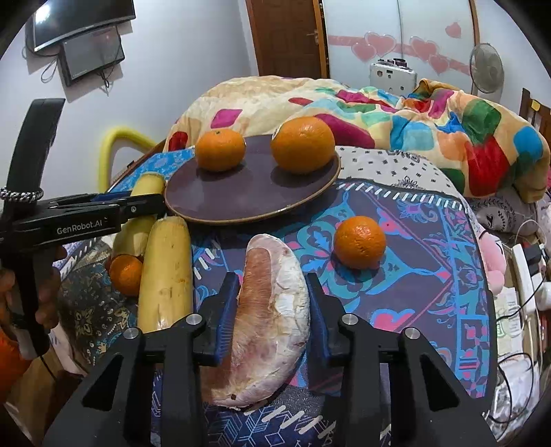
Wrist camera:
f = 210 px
[request] Checking: how far is the surface at (x=131, y=292) from my camera right now, in inches? Round it.
[reply] 5 inches
[request] How far does the surface at (x=241, y=304) lie from the point of view of this shot, in inches? Round it.
[reply] 4 inches
[request] In this picture, how far from the camera is the surface at (x=413, y=241), in inches? Round it.
[reply] 6 inches
[request] From the camera's point of view, is the surface at (x=374, y=60) or the surface at (x=190, y=117) farther away?
[reply] the surface at (x=374, y=60)
[request] What's the spatial distance between the surface at (x=137, y=212) and the surface at (x=241, y=304), in inches? Round it.
[reply] 5 inches
[request] Identify the one closer to the camera: the surface at (x=137, y=212) or the surface at (x=199, y=151).
[reply] the surface at (x=137, y=212)
[request] Distance of the surface at (x=413, y=241) relative to the surface at (x=199, y=151), in inches? Round it.
[reply] 10 inches
